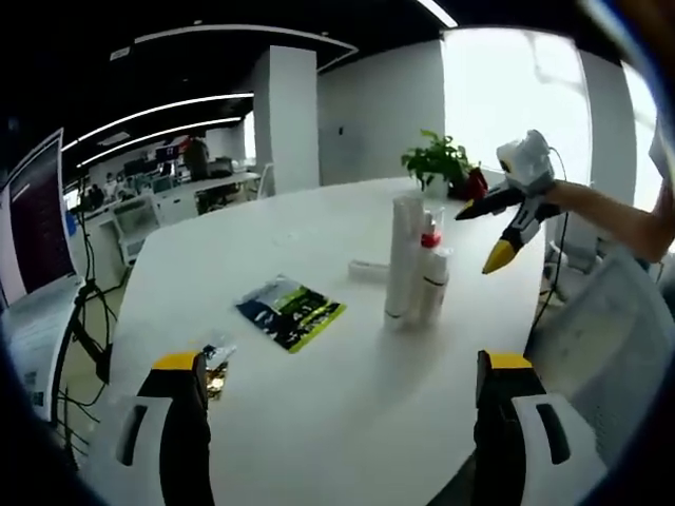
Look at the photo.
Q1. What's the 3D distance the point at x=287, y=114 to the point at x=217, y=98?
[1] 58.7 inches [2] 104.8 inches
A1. 2

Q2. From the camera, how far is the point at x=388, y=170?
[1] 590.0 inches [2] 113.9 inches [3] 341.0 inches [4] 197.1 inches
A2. 2

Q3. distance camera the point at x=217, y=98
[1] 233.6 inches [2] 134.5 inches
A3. 2

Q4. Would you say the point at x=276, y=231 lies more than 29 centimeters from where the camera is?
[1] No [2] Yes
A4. 2

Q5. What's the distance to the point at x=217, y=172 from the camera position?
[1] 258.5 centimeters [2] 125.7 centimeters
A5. 1

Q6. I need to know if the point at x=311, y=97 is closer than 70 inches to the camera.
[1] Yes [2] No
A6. 2

